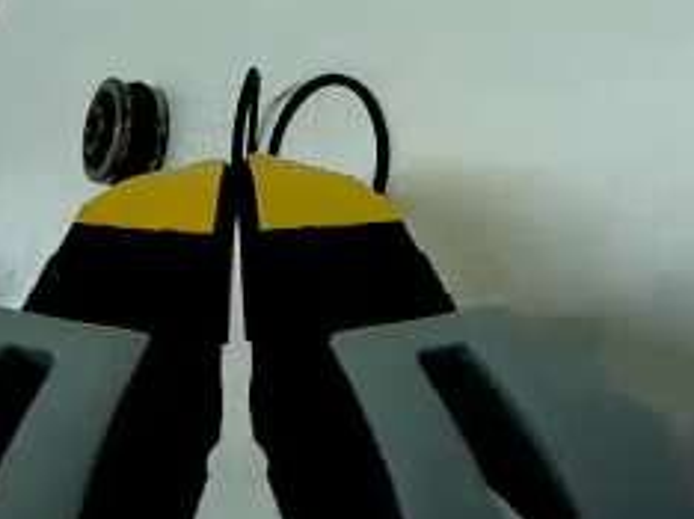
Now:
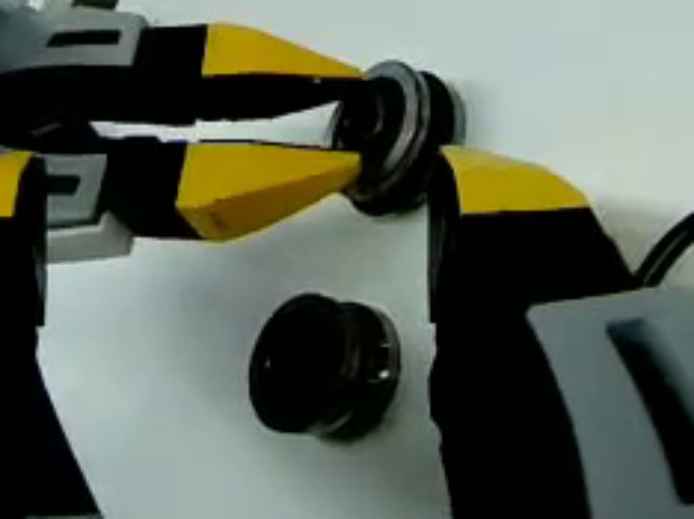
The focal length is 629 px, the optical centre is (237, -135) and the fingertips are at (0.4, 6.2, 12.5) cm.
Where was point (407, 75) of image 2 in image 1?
[117, 86]
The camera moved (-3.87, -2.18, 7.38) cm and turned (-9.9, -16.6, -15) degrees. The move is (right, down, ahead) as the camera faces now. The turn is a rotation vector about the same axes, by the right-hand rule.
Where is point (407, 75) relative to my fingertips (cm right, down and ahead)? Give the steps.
Match in image 1: (117, 86)
Lens distortion: too large to triangulate
Depth by eye ≈ 16.1 cm
Right of the camera ≈ 4.7 cm
Down from the camera ≈ 5.7 cm
Offset = (right, down, depth) - fingertips = (4.7, 5.7, 16.1) - (0.4, 6.2, 12.5) = (4.3, -0.5, 3.6) cm
Between the fingers? no
